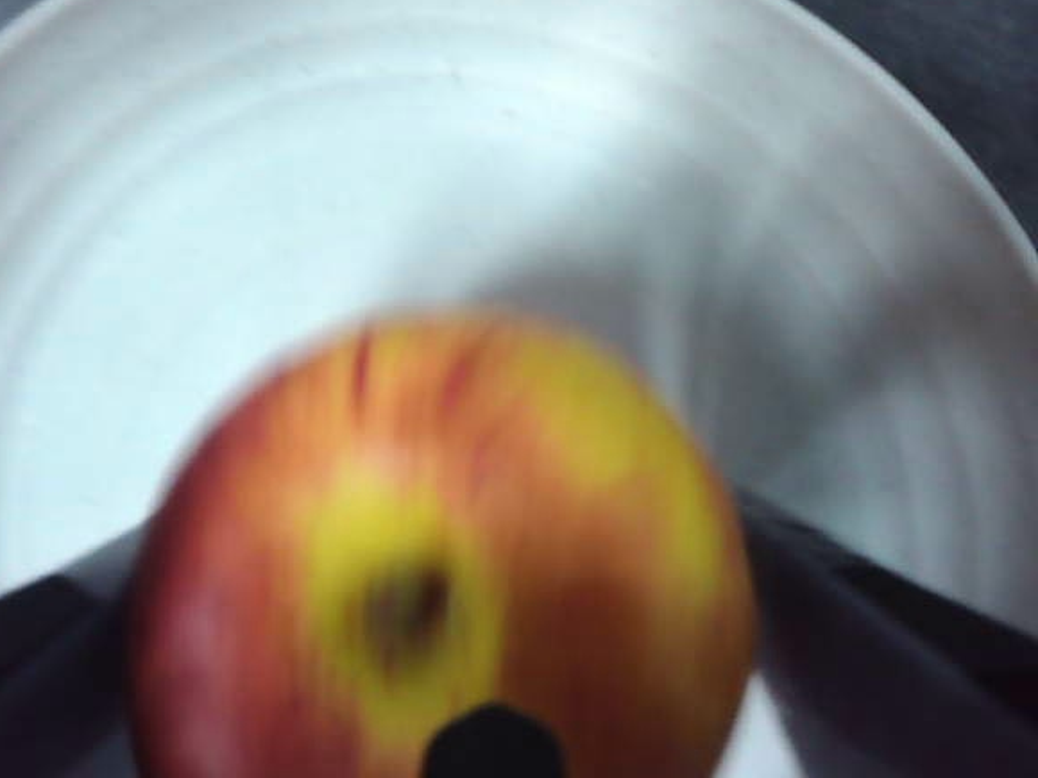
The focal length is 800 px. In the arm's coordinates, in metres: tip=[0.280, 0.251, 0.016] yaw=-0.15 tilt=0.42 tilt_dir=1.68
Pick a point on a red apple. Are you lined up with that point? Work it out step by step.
Red apple: pixel (439, 564)
Where the gripper would land: (478, 502)
Offset right in the image ≈ 0.003 m
Offset up in the image ≈ 0.002 m
Image right, in the arm's axes = (cos(yaw), sin(yaw)) = (cos(-0.15), sin(-0.15)) = (0.989, -0.149)
Image up, in the arm's axes = (-sin(yaw), cos(yaw)) = (0.149, 0.989)
Move = offset right · image right + offset up · image up = 0.003 · (0.989, -0.149) + 0.002 · (0.149, 0.989) = (0.003, 0.002) m
New position = tip + move = (0.280, 0.251) + (0.003, 0.002) = (0.283, 0.253) m
Distance to move = √(0.003² + 0.002²) = 0.004 m
Lined up (within 0.02 m)? 0.004 < 0.02, so yes
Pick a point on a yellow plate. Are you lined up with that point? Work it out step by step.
Yellow plate: pixel (251, 188)
Where the gripper would land: (478, 502)
Offset right in the image ≈ -0.038 m
Offset up in the image ≈ 0.052 m
Image right, in the arm's axes = (cos(yaw), sin(yaw)) = (cos(-0.15), sin(-0.15)) = (0.989, -0.149)
Image up, in the arm's axes = (-sin(yaw), cos(yaw)) = (0.149, 0.989)
Move = offset right · image right + offset up · image up = -0.038 · (0.989, -0.149) + 0.052 · (0.149, 0.989) = (-0.030, 0.057) m
New position = tip + move = (0.280, 0.251) + (-0.030, 0.057) = (0.250, 0.308) m
Distance to move = √((-0.030)² + 0.057²) = 0.064 m
Lined up (within 0.02 m)? 0.064 ≥ 0.02, so no
